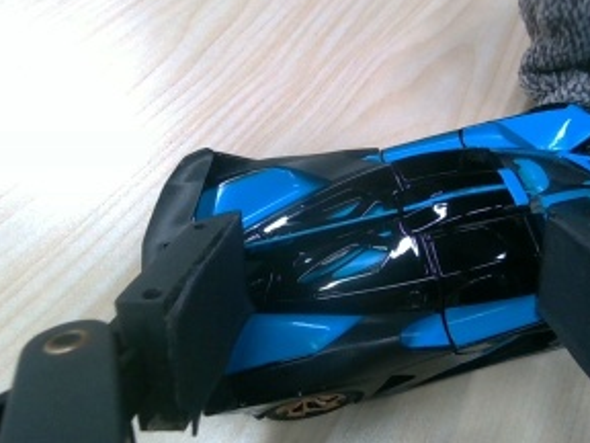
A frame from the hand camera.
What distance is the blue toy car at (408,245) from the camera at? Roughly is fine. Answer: approx. 9 cm
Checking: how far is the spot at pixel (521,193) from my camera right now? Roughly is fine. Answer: approx. 9 cm
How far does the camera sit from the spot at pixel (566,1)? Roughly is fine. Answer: approx. 13 cm
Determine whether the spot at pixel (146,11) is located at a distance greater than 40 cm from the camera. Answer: no
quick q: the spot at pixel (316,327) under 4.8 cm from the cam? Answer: no
